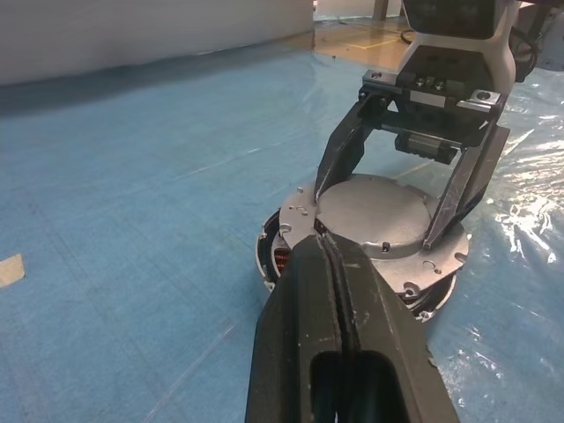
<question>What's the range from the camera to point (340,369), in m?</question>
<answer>Approximately 0.062 m</answer>
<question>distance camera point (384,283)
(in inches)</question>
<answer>Approximately 2.9 in</answer>
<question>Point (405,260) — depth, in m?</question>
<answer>Approximately 0.157 m</answer>
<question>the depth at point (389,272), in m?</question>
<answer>Approximately 0.151 m</answer>
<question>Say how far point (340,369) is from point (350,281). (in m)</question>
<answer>Approximately 0.017 m</answer>
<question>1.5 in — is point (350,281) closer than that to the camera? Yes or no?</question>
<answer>No</answer>
